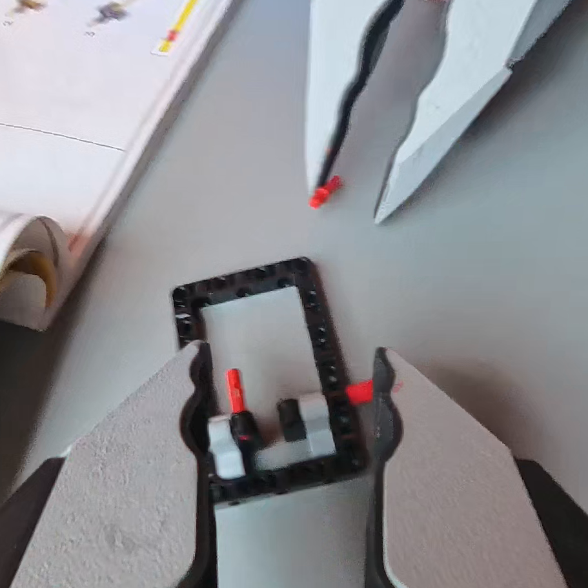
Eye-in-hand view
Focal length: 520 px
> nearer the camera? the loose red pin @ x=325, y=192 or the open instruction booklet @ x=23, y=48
The loose red pin is closest.
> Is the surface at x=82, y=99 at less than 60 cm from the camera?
yes
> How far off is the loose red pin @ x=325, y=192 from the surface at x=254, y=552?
It comes to 14.3 cm.
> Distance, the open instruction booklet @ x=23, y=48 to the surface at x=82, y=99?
I get 5.8 cm.
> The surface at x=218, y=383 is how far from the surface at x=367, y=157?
I'd say 12.0 cm.
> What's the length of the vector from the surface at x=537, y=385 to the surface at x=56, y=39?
Close to 29.1 cm.
